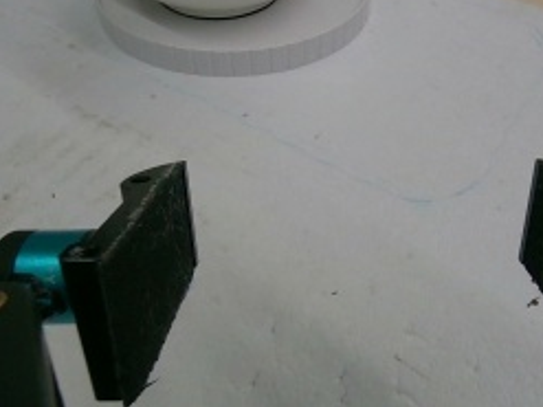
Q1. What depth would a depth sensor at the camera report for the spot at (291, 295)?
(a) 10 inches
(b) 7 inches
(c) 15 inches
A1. (b) 7 inches

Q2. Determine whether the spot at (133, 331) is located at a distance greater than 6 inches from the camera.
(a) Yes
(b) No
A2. (b) No

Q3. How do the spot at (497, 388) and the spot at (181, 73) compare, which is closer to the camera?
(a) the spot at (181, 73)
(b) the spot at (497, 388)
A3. (b) the spot at (497, 388)

